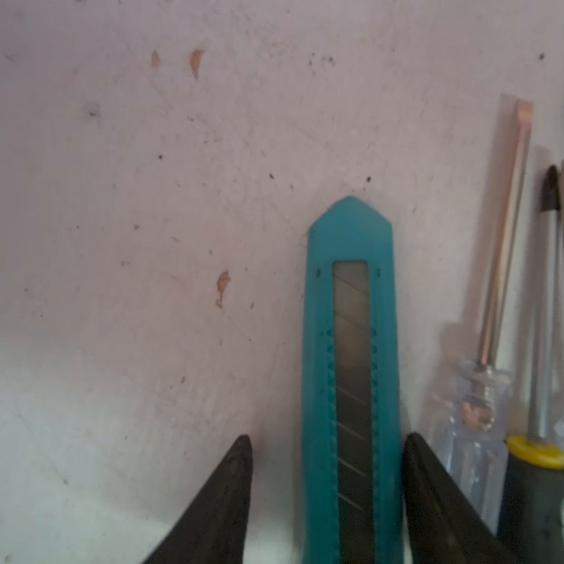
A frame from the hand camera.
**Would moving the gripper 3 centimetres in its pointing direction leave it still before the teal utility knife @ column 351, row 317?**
No.

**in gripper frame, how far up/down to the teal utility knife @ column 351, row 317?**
3.9 centimetres up.

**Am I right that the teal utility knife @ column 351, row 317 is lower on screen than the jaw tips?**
No.

